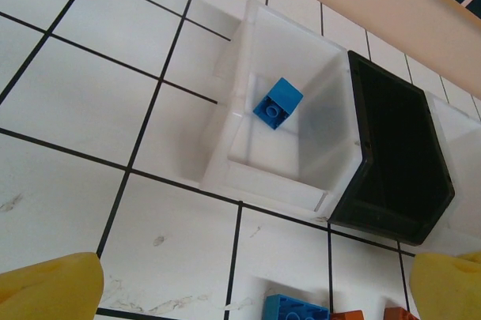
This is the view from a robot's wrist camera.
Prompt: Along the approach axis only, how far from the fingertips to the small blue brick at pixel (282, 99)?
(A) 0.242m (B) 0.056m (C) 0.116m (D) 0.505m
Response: A

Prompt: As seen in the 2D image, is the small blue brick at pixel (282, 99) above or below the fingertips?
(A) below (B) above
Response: B

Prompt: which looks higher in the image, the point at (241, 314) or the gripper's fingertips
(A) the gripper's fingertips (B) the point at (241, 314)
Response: A

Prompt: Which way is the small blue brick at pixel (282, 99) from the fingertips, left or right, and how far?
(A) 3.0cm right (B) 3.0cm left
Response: A

